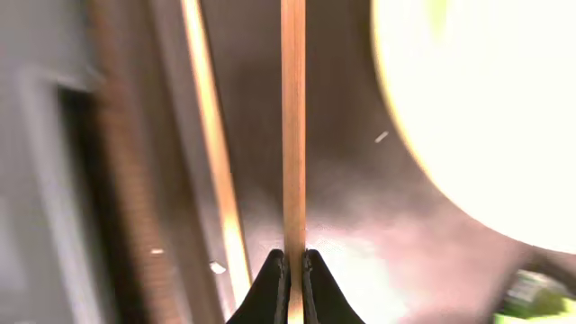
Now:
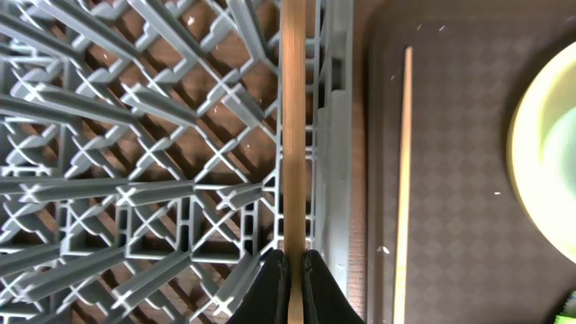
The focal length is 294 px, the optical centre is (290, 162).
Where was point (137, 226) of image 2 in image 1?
out of view
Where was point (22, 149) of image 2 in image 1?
out of view
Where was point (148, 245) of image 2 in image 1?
out of view
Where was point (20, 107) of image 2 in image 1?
out of view
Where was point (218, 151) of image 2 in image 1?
out of view
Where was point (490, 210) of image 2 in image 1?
[377, 165]
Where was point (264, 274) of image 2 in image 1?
on the gripper
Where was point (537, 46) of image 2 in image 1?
out of view
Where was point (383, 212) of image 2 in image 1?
[199, 206]
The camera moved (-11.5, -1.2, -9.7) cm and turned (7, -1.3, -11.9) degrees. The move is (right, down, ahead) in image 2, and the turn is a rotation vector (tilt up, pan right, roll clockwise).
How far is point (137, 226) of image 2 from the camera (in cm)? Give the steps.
In image 1: out of view, so can't triangulate
Depth by eye ≈ 22.5 cm
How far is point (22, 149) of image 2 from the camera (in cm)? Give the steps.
In image 1: out of view, so can't triangulate
Depth by eye ≈ 22.9 cm
